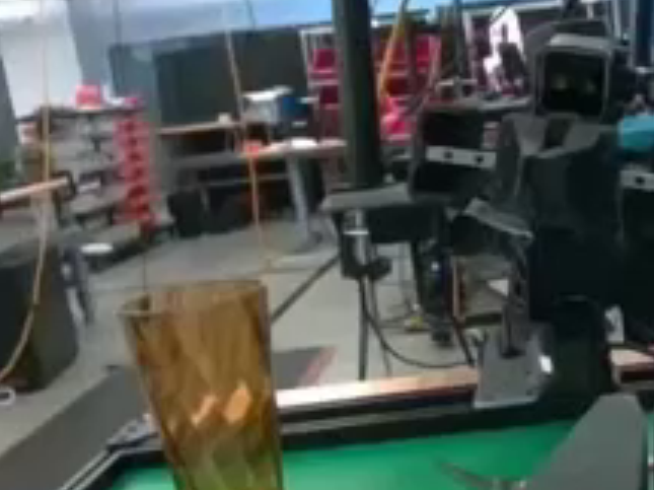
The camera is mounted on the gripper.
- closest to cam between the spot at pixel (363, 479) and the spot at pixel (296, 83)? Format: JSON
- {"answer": "spot at pixel (363, 479)"}
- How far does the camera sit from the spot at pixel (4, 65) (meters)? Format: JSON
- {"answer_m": 5.39}
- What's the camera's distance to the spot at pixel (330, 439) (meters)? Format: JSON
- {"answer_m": 0.74}
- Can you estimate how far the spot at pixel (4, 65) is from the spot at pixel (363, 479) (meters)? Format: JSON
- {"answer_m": 5.08}
